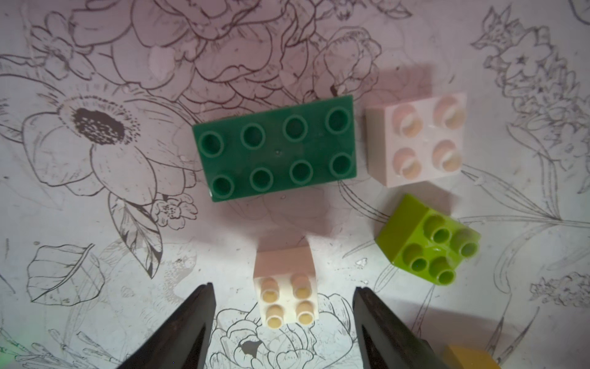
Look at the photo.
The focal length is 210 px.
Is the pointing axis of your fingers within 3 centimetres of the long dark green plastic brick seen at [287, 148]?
No
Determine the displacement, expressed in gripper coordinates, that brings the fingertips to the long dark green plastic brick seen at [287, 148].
Right by 0.1 centimetres, up by 6.2 centimetres, forward by 1.7 centimetres
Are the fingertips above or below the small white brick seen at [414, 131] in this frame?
Below
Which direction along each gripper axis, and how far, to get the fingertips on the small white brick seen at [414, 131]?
Right by 4.9 centimetres, up by 6.8 centimetres, forward by 1.6 centimetres
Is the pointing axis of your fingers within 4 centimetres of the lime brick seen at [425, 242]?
No
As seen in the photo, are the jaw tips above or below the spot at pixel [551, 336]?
Above
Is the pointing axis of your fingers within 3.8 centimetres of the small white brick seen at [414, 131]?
No
